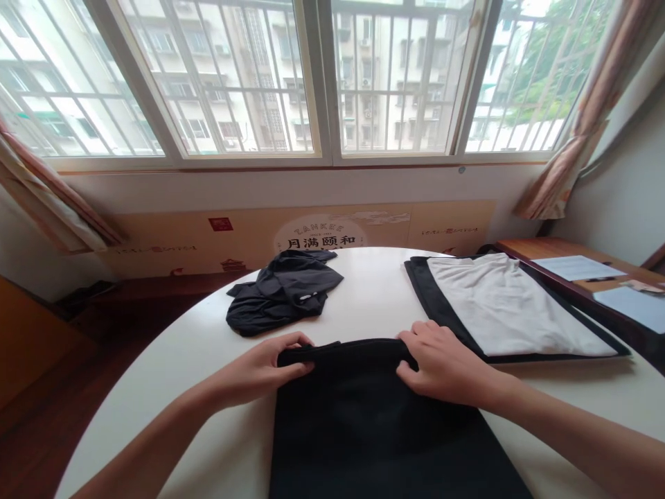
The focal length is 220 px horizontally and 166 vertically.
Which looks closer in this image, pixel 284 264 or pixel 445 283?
pixel 445 283

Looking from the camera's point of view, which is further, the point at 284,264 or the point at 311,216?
the point at 311,216

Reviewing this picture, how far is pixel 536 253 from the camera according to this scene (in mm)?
1079

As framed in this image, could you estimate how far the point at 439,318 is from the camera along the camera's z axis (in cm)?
36.3

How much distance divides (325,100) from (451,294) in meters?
1.232

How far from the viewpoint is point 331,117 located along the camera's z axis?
107.4 cm

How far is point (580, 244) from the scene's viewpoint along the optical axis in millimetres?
1135

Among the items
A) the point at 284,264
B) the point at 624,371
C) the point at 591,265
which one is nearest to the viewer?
the point at 624,371

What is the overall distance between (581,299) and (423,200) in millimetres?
967

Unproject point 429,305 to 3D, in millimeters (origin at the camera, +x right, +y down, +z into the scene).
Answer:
(186, 142, 399)

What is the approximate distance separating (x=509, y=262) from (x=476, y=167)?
109.4 cm

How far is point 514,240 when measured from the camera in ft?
4.263

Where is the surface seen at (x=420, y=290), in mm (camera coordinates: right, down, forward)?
(189, 118, 453)

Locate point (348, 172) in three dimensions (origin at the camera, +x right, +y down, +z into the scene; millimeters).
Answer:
(96, -556, 1216)

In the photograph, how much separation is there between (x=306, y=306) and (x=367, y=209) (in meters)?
1.046

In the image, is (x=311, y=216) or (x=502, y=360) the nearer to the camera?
(x=502, y=360)

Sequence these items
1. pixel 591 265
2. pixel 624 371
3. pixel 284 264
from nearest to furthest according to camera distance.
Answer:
pixel 624 371, pixel 284 264, pixel 591 265

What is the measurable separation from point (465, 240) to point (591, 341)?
138.8 centimetres

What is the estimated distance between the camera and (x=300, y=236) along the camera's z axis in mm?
1415

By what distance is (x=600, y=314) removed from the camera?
2.231 feet

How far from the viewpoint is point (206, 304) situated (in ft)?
1.696

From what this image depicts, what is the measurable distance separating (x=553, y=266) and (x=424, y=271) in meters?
0.933

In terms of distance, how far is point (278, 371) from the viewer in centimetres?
27.0
